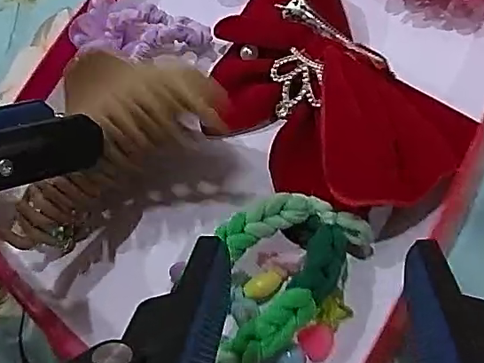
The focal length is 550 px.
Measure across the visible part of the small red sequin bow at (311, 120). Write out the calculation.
True span: about 5.3 cm
Opposite edges: (269, 161), (379, 56)
Span in the image = sqrt((379 - 269)^2 + (161 - 56)^2) = 152 px
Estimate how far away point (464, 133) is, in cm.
16.7
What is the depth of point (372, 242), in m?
0.168
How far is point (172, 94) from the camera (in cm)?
18.6
